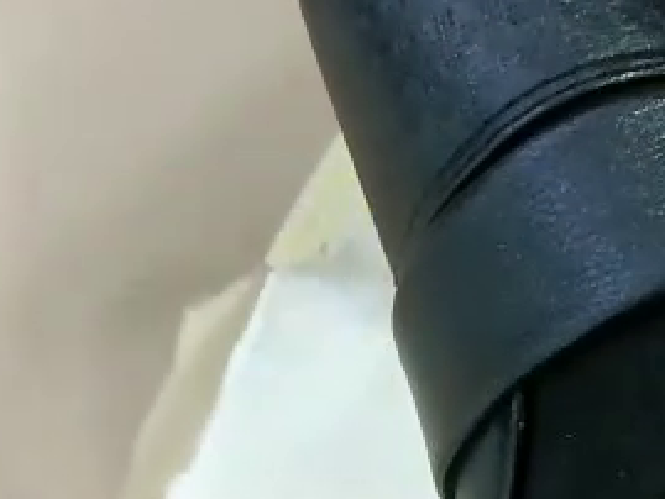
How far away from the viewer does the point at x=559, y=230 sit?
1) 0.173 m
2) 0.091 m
2
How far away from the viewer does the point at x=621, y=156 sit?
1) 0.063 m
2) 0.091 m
2
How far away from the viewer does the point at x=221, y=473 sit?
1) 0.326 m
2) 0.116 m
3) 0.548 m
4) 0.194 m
1
